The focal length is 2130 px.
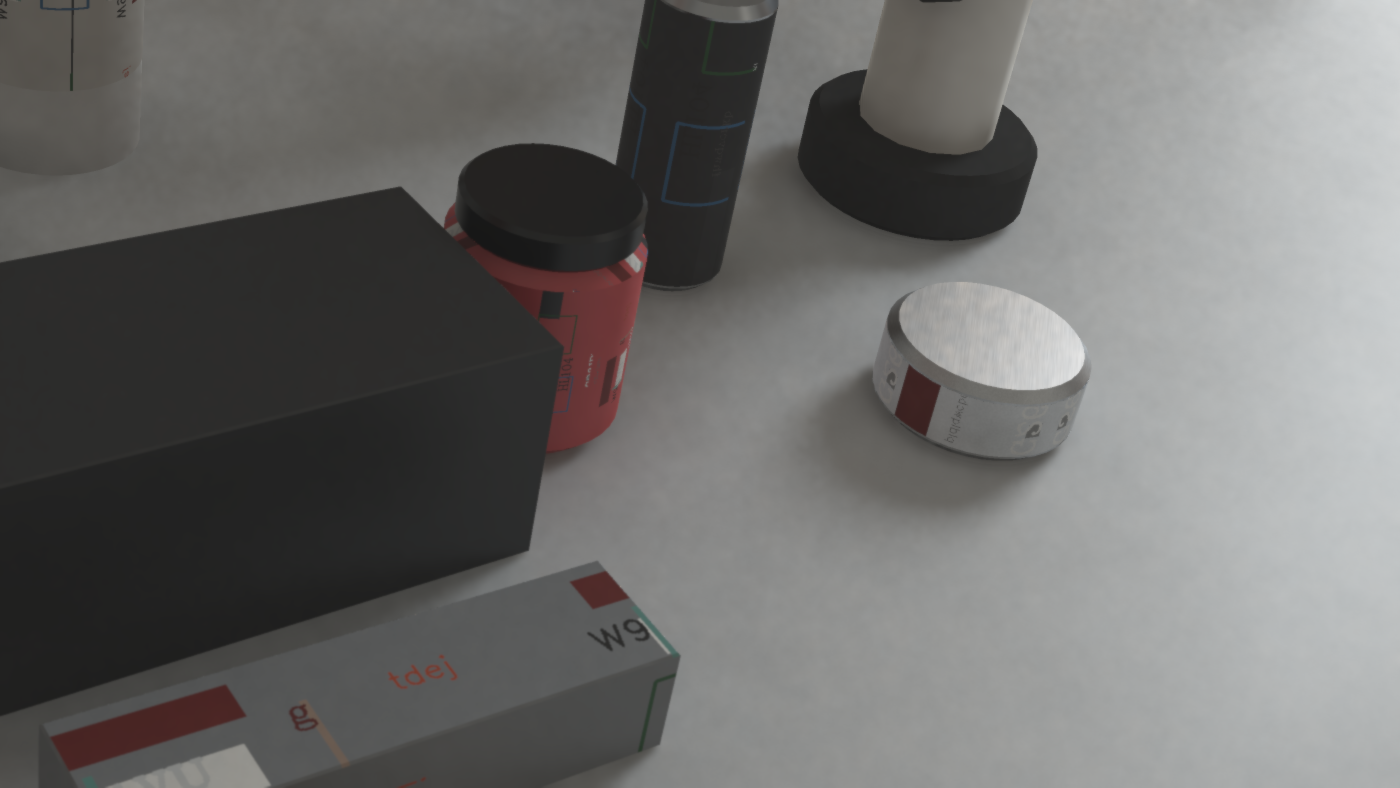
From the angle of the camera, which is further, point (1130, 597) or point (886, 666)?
point (1130, 597)

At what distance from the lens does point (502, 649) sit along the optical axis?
0.649 m

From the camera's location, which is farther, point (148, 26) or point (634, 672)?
point (148, 26)

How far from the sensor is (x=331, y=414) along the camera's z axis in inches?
25.81

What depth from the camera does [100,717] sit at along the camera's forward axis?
1.957 feet

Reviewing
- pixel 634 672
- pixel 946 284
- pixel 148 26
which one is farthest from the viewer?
pixel 148 26

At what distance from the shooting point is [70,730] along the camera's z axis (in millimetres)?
591

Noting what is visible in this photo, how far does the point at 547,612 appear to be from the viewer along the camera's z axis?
666 mm

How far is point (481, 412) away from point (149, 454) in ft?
0.385

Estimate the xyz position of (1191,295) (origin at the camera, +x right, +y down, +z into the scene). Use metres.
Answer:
(0.229, -0.046, 0.989)

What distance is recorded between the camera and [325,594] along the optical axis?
70.0 cm

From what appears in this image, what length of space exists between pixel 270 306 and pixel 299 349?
0.99 inches

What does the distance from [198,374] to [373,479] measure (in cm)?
6.7

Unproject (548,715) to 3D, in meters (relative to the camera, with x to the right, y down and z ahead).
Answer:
(-0.046, 0.097, 0.641)

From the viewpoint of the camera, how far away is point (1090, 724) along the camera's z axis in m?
0.731

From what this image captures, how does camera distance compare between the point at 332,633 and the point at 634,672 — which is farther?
the point at 332,633

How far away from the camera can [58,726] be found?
0.591 m

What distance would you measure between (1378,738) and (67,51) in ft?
1.882

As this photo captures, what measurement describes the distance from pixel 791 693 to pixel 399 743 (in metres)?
0.159

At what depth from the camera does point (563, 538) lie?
2.500 ft

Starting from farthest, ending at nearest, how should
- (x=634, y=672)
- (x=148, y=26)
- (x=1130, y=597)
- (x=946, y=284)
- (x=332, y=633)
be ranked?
(x=148, y=26) > (x=946, y=284) > (x=1130, y=597) > (x=332, y=633) > (x=634, y=672)

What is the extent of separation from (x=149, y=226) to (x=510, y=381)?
255mm

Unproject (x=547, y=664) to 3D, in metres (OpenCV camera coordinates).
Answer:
(-0.046, 0.082, 0.647)
